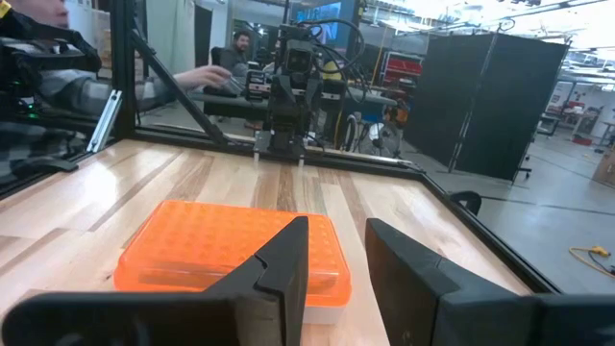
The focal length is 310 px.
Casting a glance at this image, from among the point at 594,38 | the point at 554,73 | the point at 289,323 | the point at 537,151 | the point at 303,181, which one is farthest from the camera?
the point at 537,151

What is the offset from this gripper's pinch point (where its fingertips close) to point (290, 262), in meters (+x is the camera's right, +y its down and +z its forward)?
(-0.014, 0.001, -0.038)

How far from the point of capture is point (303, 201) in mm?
566

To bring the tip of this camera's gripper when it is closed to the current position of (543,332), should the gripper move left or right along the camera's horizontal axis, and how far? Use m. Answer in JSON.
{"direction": "right", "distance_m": 0.017}

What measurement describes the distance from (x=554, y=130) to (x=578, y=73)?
87.7 centimetres

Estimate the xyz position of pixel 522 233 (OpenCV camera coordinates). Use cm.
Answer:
(185.7, 50.0, 267.9)

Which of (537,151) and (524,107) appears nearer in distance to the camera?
(524,107)

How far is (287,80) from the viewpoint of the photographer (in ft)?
1.834

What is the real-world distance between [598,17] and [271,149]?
5.820m

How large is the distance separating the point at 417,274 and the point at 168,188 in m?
0.521

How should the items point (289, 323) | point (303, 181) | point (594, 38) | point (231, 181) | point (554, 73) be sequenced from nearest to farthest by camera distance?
point (289, 323) < point (231, 181) < point (303, 181) < point (554, 73) < point (594, 38)

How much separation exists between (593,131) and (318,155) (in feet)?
19.703

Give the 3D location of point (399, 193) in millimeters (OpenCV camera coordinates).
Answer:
(201, 40, 687)

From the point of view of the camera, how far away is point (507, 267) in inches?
18.42

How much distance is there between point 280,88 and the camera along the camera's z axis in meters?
0.565

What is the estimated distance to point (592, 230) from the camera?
3020 mm

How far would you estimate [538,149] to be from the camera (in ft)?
17.188

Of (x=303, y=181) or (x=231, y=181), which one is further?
(x=303, y=181)

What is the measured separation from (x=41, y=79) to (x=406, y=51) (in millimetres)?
4988

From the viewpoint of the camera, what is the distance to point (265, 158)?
75.0cm

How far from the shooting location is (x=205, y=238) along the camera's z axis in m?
0.299

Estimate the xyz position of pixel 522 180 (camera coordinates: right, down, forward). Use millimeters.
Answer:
(2888, 65, 4170)

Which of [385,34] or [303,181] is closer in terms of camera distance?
[303,181]

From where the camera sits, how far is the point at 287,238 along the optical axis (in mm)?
85

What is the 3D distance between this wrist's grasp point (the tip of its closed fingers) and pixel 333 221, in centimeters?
41.1

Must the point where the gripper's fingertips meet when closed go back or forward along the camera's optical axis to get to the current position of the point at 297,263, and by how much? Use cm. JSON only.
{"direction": "back", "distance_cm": 3.6}

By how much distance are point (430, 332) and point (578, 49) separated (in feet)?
20.226
